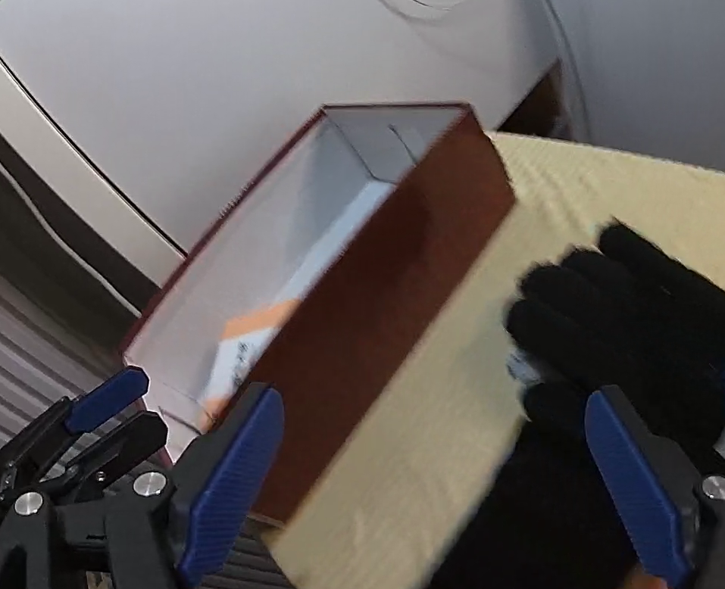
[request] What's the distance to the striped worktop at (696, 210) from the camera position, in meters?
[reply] 0.250 meters
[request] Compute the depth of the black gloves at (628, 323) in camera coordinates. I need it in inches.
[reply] 8.5 inches
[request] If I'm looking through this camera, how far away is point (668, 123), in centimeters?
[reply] 58.3 centimeters
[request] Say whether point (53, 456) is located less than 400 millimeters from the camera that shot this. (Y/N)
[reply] Y
